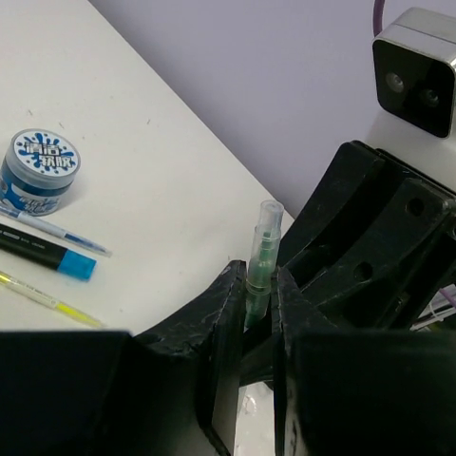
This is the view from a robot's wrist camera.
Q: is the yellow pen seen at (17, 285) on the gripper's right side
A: no
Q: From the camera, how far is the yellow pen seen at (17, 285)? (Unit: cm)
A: 34.9 centimetres
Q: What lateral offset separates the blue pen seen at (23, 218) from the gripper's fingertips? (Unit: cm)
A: left 25.7 centimetres
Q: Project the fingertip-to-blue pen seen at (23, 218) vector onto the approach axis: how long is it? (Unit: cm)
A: 17.2 centimetres
